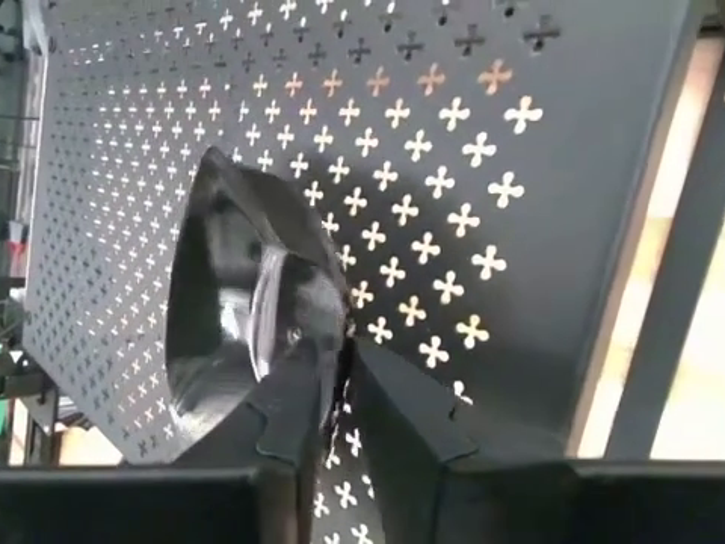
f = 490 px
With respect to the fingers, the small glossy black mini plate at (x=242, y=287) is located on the left.
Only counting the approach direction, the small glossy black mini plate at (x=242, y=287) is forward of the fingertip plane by 0.024 metres.
